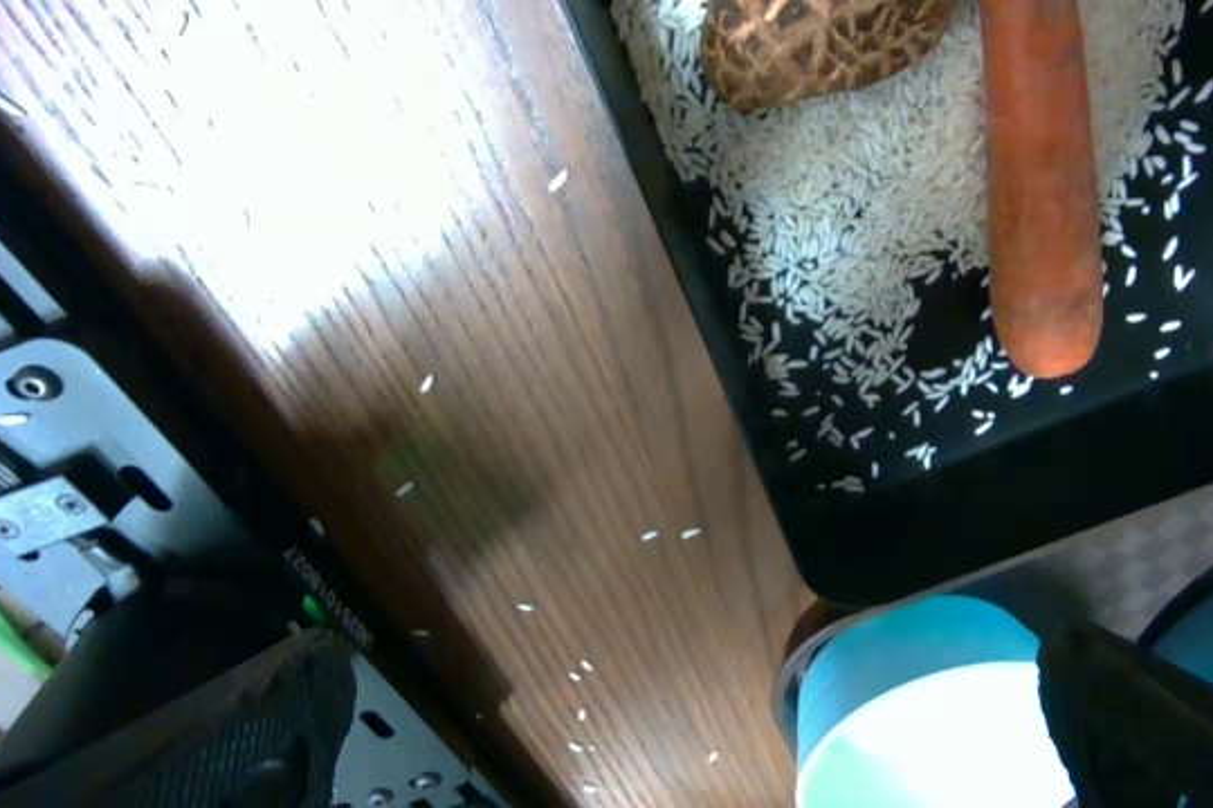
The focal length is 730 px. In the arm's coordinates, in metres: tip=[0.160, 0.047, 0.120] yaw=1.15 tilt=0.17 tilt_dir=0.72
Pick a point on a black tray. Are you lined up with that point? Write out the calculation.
Black tray: at (1092, 452)
Where the gripper would land: (623, 290)
Offset right in the picture ~ 0.152 m
Offset up in the picture ~ -0.057 m
Picture right, in the arm's axes = (cos(yaw), sin(yaw)) = (cos(1.15), sin(1.15)) = (0.408, 0.913)
Picture up, in the arm's axes = (-sin(yaw), cos(yaw)) = (-0.913, 0.408)
Move = offset right * picture right + offset up * picture up = 0.152 * (0.408, 0.913) + (-0.057) * (-0.913, 0.408) = (0.114, 0.116) m
Goal = tip + move = (0.160, 0.047) + (0.114, 0.116) = (0.274, 0.163) m
Distance to move = sqrt(0.114**2 + 0.116**2) = 0.163 m
Lined up (within 0.02 m)? 0.163 >= 0.02, so no
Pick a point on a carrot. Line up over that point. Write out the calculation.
Carrot: at (1043, 212)
Where the gripper would land: (623, 290)
Offset right in the picture ~ 0.103 m
Offset up in the picture ~ 0.029 m
Picture right, in the arm's axes = (cos(yaw), sin(yaw)) = (cos(1.15), sin(1.15)) = (0.408, 0.913)
Picture up, in the arm's axes = (-sin(yaw), cos(yaw)) = (-0.913, 0.408)
Move = offset right * picture right + offset up * picture up = 0.103 * (0.408, 0.913) + 0.029 * (-0.913, 0.408) = (0.016, 0.106) m
Goal = tip + move = (0.160, 0.047) + (0.016, 0.106) = (0.176, 0.153) m
Distance to move = sqrt(0.016**2 + 0.106**2) = 0.107 m
Lined up to begin with (within 0.02 m)? 0.107 >= 0.02, so no
